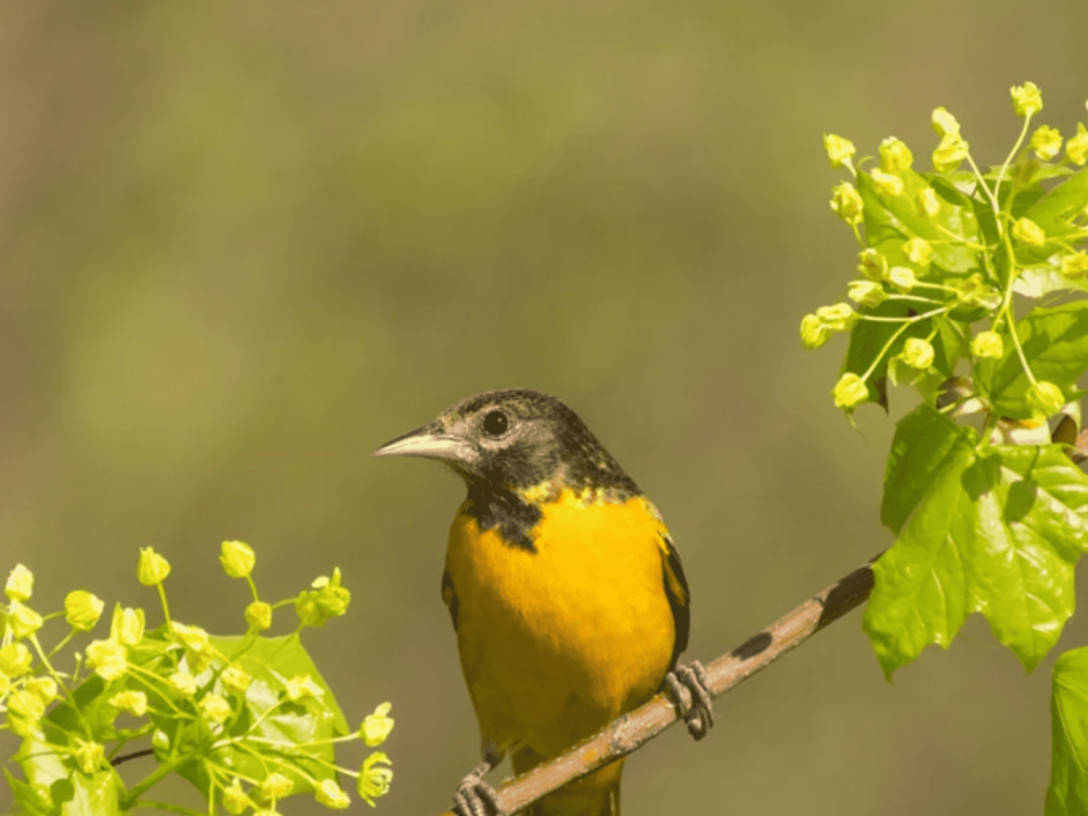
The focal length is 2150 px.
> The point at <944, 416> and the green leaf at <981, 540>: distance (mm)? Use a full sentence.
The point at <944, 416> and the green leaf at <981, 540> are 26 millimeters apart.
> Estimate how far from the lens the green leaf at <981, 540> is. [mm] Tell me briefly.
The green leaf at <981, 540> sits 417 millimeters from the camera.
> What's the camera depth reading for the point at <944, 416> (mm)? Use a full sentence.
From where the picture was taken, the point at <944, 416> is about 424 millimeters away.
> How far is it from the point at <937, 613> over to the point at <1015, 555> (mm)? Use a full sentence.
From the point at <937, 613> to the point at <1015, 555> it is 19 millimeters.
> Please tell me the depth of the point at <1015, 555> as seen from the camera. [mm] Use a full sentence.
As far as I can tell, the point at <1015, 555> is 415 millimeters from the camera.
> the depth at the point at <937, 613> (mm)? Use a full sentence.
Measured from the camera, the point at <937, 613> is 417 millimeters away.
